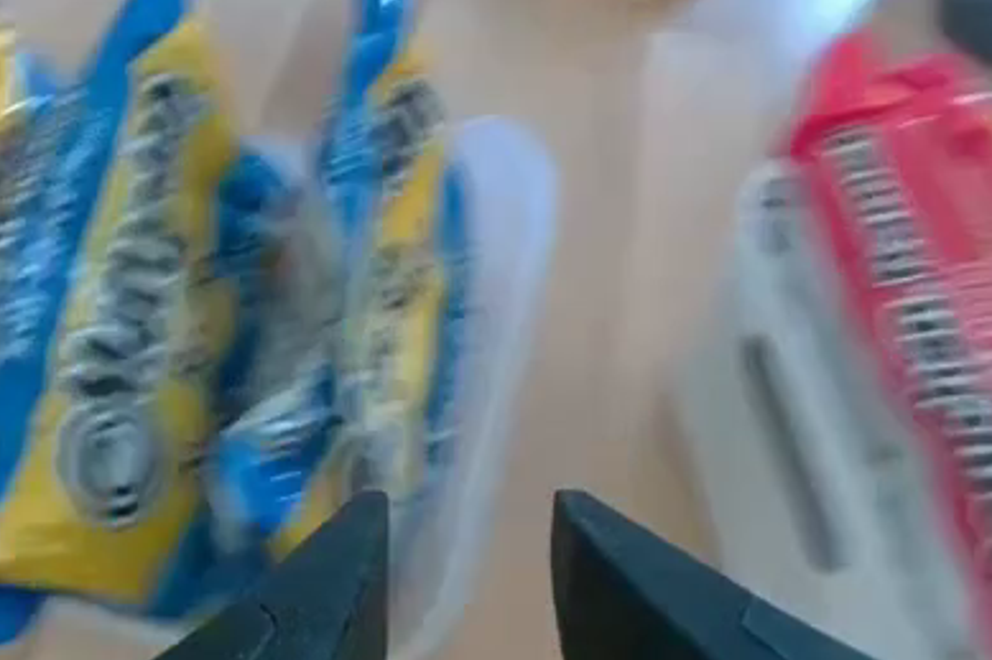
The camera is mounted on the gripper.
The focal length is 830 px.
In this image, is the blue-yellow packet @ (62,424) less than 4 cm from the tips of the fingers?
No.

